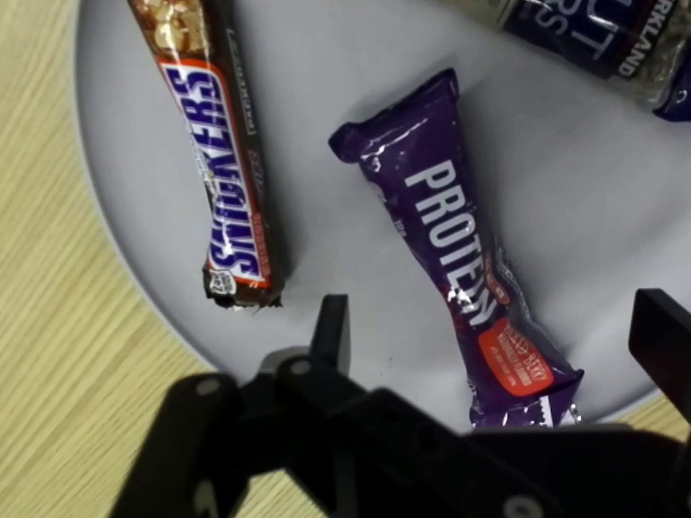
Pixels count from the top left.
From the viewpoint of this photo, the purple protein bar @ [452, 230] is 176 millimeters away.
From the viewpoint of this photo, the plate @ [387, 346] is 230 millimeters away.
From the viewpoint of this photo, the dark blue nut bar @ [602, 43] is 156 millimeters away.
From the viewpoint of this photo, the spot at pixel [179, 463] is 88 millimeters away.
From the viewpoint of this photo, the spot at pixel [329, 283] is 225 millimeters away.
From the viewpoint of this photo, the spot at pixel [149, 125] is 215 millimeters away.
